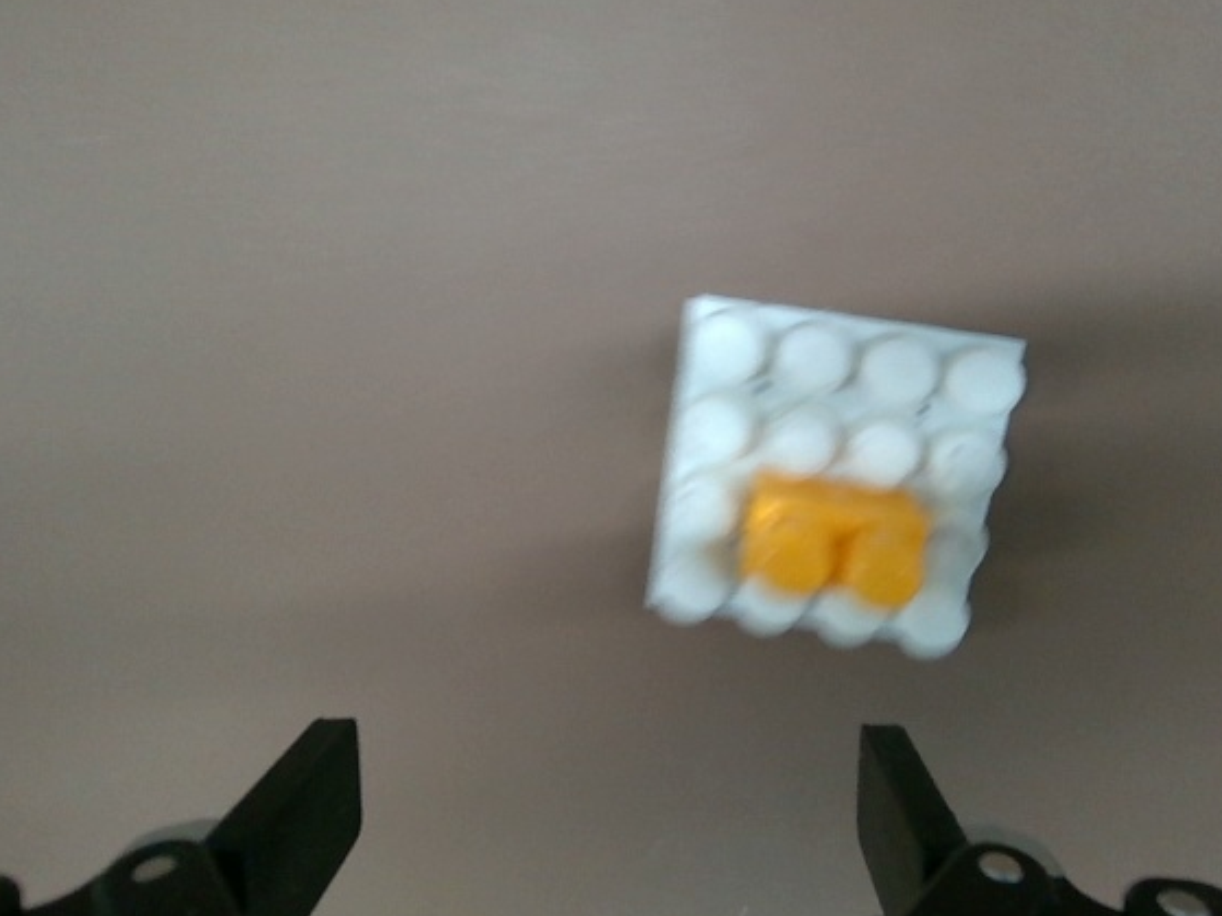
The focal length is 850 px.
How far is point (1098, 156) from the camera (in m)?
0.31
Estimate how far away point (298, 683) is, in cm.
37.6
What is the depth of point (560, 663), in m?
0.37
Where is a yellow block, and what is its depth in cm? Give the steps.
Location: (836, 541)
Endpoints: (739, 529), (926, 555)
Size in the image = √((926 - 739)² + (555 - 529)²) = 189 px
Actual size ≈ 6.5 cm
Distance = focal length · actual size / size in the image = 850 · 6.5 / 189 = 29.2 cm
